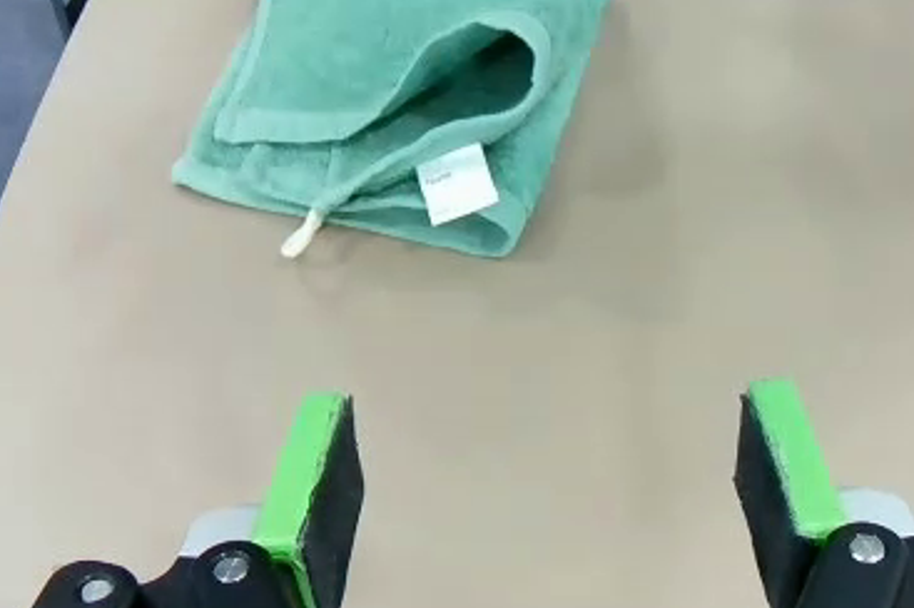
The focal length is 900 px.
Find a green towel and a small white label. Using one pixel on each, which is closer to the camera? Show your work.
Green towel: at (364, 48), depth ≈ 49.0 cm
Small white label: at (459, 190), depth ≈ 42.2 cm
Comparison: 42.2 < 49.0
Closer: small white label
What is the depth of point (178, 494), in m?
0.356
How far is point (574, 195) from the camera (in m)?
0.443
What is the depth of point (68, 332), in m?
0.395
